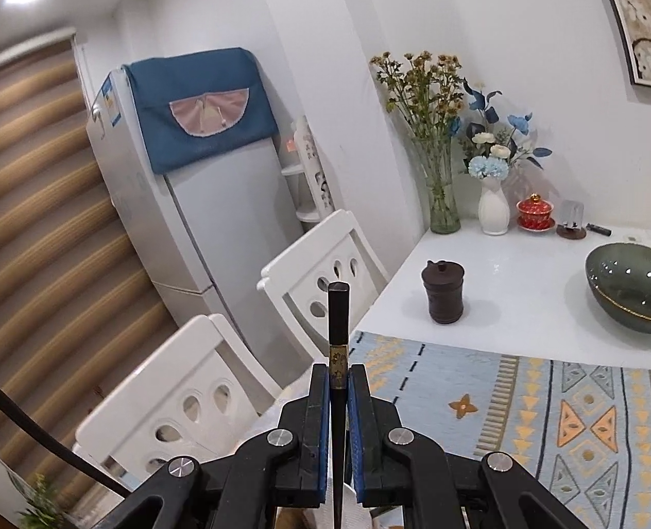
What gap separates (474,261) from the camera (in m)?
0.72

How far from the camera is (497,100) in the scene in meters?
0.69

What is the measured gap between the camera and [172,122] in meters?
0.82

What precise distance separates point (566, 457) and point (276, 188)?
118.9 centimetres

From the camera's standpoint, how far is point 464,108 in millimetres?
743

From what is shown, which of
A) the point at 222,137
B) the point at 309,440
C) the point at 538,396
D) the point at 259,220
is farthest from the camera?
the point at 259,220

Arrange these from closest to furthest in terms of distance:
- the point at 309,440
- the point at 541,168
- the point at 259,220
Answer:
the point at 309,440, the point at 541,168, the point at 259,220

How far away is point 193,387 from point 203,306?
1.963 ft

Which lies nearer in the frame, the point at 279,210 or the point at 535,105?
the point at 535,105

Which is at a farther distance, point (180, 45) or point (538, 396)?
point (180, 45)

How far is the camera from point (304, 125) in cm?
88.5

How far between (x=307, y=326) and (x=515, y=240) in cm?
59.5

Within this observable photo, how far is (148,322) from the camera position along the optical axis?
139.2 centimetres

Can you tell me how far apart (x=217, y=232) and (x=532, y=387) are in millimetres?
974

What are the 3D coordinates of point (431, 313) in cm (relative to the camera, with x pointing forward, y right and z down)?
(57.7, 20.2, 9.1)

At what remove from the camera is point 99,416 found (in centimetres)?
34.3

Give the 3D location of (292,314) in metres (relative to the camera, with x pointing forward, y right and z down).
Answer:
(0.622, -0.066, 0.100)

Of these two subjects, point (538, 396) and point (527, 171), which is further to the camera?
point (527, 171)

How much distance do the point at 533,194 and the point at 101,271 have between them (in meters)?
1.71

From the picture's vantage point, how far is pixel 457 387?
1.381 feet

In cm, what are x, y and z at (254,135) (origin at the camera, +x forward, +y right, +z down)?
(108.3, -25.9, -47.9)

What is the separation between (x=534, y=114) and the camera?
0.65 m

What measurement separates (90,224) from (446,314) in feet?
4.84
